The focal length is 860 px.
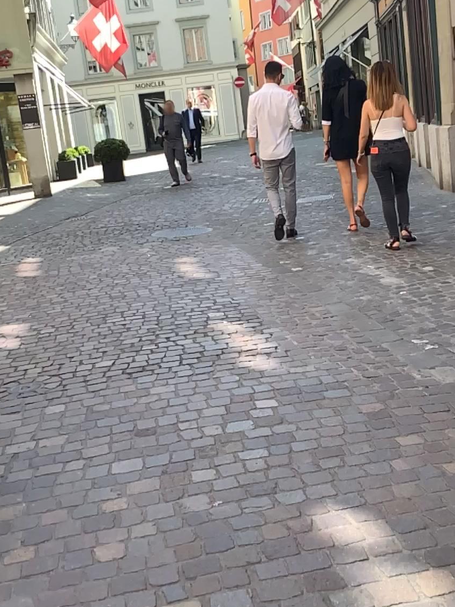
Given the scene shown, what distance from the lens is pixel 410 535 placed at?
2.58m

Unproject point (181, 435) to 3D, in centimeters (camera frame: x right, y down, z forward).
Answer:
(-19, 54, 358)

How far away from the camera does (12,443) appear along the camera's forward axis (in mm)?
3741

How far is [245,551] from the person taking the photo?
102 inches

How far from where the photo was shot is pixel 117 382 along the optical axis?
4.39m

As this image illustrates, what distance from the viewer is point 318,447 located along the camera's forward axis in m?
3.31

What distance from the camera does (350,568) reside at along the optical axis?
8.01 feet

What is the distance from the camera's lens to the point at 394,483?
2942 mm

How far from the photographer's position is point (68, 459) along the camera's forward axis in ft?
11.4

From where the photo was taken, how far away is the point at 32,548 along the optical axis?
279 centimetres
